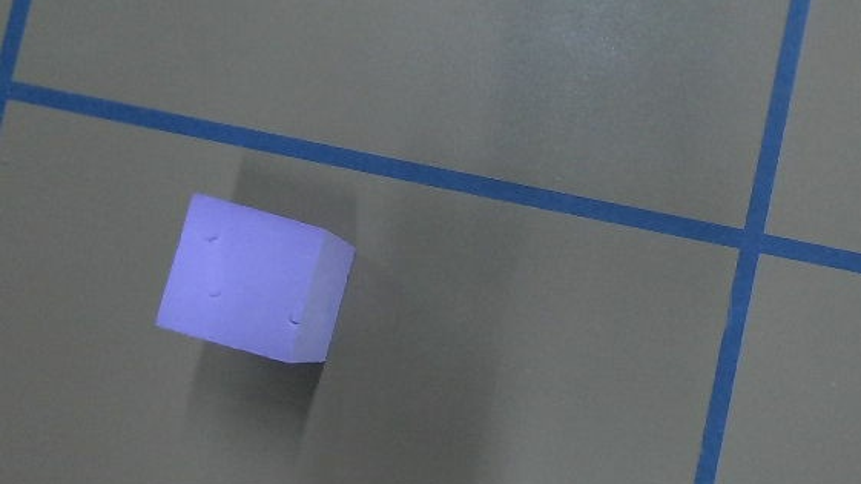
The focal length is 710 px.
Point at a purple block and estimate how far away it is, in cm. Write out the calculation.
Location: (257, 280)
Edges: (175, 258), (339, 305)
Size in the image = sqrt((339 - 175)**2 + (305 - 258)**2) = 171 px
Physical size ~ 7.9 cm
Depth = focal length * physical size / size in the image = 710 * 7.9 / 171 = 32.8 cm
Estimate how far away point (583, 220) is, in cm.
36.6
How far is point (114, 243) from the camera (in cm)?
37.2
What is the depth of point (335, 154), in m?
0.371
